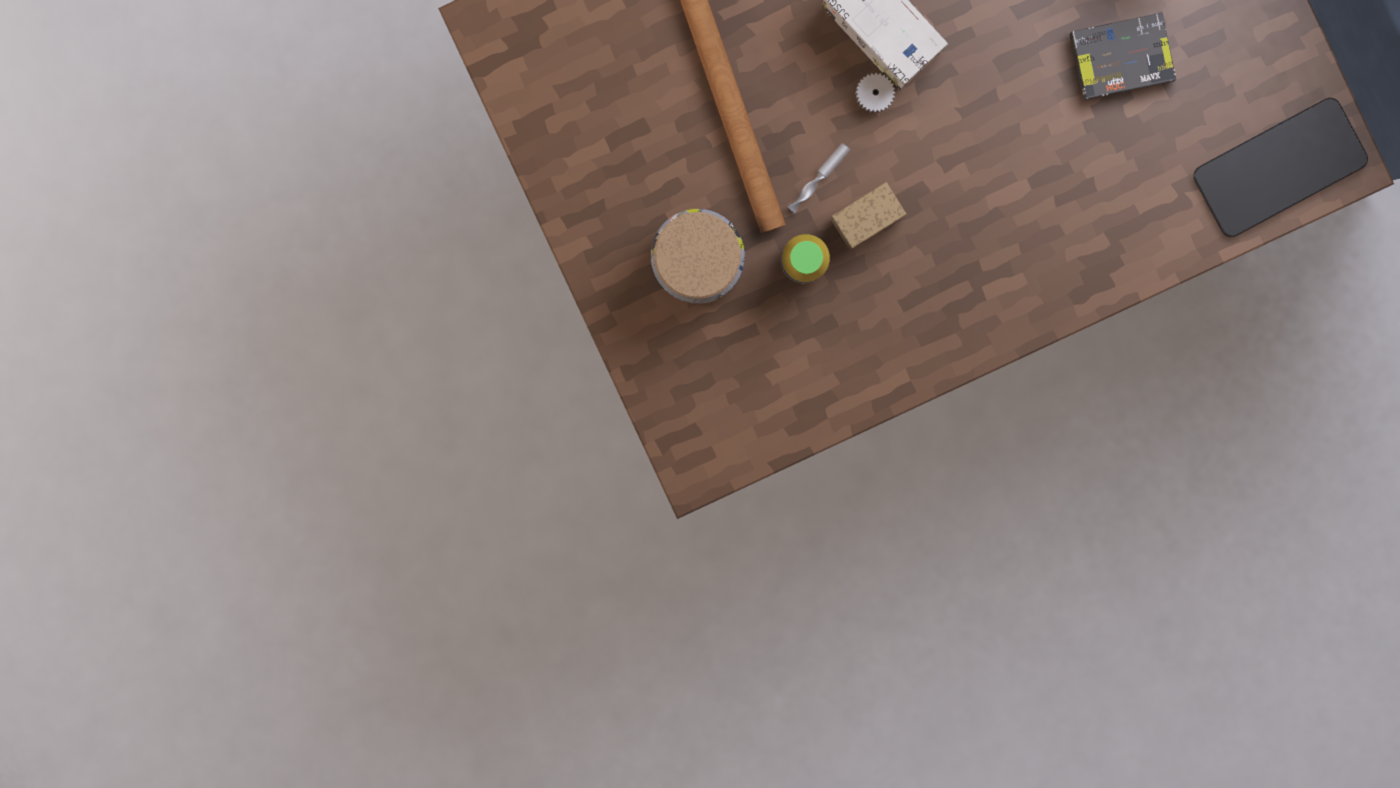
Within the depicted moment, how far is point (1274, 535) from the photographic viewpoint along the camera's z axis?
13.468ft

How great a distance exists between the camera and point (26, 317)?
4109 millimetres

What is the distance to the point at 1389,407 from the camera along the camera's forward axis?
410.3 centimetres

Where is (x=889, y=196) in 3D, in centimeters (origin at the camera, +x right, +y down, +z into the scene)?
(17.9, -18.6, 341.5)

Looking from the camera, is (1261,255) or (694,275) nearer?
(694,275)

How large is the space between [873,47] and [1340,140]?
464 mm

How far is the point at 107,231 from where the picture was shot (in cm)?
410.8

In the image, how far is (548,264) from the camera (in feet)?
13.470

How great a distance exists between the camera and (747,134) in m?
3.446

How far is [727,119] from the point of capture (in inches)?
135.70

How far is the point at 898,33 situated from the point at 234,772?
1279 mm

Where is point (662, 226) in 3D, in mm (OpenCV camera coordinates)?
(-35, -156, 3382)

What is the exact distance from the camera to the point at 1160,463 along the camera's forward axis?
4105 millimetres

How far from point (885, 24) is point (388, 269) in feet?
3.012

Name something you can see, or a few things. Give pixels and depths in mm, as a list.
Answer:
- gear (877, 86): 3445 mm
- bottle (805, 258): 3357 mm

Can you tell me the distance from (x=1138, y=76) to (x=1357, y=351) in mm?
780

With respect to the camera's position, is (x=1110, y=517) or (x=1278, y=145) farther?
(x=1110, y=517)
